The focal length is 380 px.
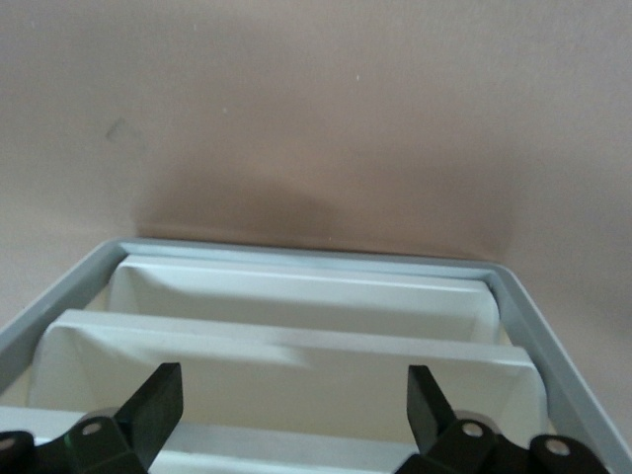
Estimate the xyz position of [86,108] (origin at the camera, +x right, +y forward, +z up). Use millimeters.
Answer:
(-146, 238, 83)

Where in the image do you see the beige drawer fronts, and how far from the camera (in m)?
(287, 346), 0.194 m

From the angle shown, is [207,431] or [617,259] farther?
[617,259]

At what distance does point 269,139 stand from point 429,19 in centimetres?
10.9

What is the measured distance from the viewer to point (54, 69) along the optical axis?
22.8cm

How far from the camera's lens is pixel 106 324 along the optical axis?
20.2 cm

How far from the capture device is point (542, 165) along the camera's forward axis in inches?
8.89

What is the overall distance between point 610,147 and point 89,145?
1.049 feet

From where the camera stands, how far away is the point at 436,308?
0.260 meters

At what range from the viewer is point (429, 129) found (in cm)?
22.3

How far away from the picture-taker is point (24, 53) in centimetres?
22.5

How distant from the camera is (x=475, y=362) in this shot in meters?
0.187

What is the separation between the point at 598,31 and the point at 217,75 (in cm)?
20.1

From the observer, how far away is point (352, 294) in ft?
0.855

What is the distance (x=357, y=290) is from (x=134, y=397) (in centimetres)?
16.2

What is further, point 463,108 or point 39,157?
point 39,157

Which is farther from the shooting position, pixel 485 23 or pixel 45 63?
pixel 45 63

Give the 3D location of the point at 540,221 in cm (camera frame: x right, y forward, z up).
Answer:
(14.2, 24.3, 1.3)
